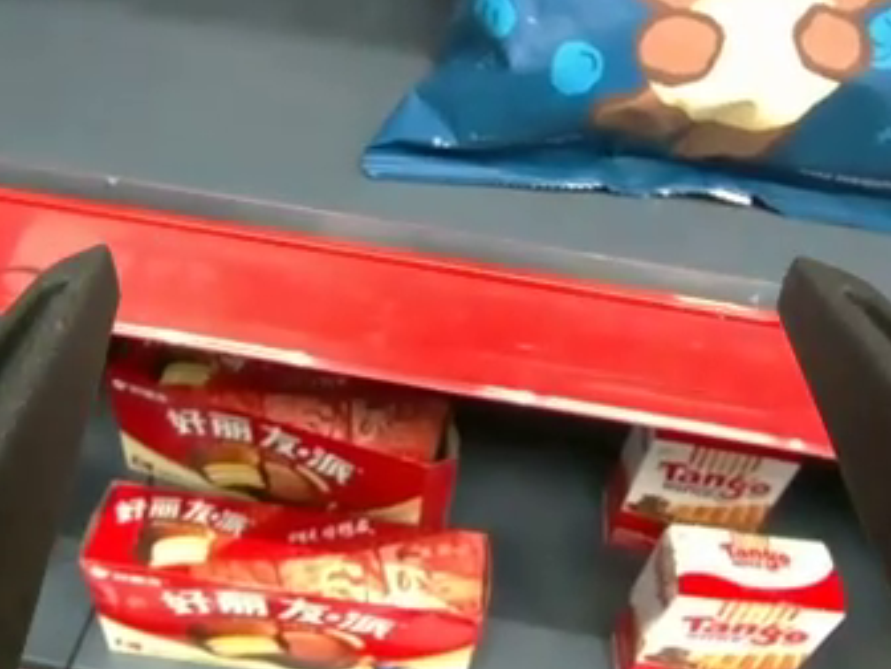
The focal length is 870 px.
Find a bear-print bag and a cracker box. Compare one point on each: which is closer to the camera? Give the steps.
Bear-print bag: pixel (735, 3), depth: about 24.9 cm
Cracker box: pixel (271, 588), depth: about 51.3 cm
Depths: 24.9 < 51.3
Closer to the camera: bear-print bag
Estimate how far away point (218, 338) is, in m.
0.274
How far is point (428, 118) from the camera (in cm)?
27.9
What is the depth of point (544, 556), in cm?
64.8
